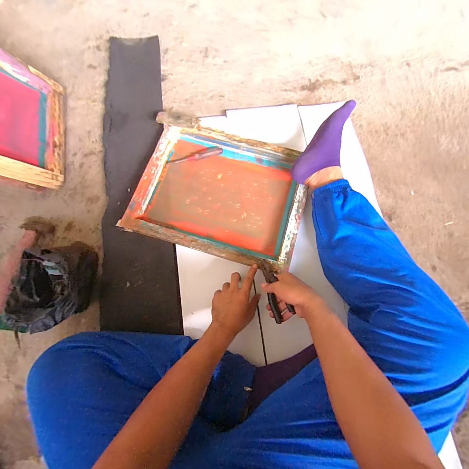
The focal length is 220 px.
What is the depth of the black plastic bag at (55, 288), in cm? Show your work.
Opposite edges: (10, 287), (95, 287)
Real size across the view ≈ 20.9 cm
Apparent size = 95 − 10 = 85 px
Distance from the camera = focal length × real size / apparent size = 220 × 20.9 / 85 = 54.1 cm
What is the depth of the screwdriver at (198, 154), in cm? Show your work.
Opposite edges: (166, 163), (222, 149)
Real size across the view ≈ 17.6 cm
Apparent size = √((222 − 166)² + (163 − 149)²) = 58 px
Distance from the camera = focal length × real size / apparent size = 220 × 17.6 / 58 = 66.8 cm
